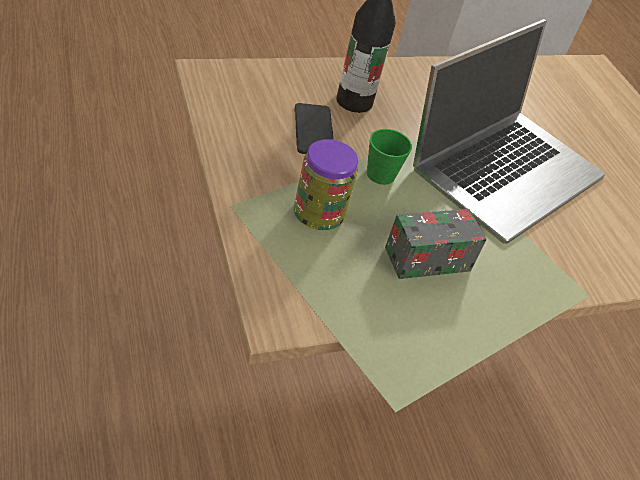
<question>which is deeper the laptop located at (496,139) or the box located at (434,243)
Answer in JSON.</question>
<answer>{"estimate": "laptop"}</answer>
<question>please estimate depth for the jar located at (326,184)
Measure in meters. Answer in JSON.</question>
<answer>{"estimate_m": 1.12}</answer>
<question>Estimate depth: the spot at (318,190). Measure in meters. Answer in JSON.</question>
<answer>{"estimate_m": 1.13}</answer>
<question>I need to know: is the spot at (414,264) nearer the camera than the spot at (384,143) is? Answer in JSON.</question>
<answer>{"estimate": true}</answer>
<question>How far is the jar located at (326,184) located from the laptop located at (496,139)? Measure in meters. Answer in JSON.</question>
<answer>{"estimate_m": 0.48}</answer>
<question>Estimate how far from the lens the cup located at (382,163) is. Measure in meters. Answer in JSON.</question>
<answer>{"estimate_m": 1.26}</answer>
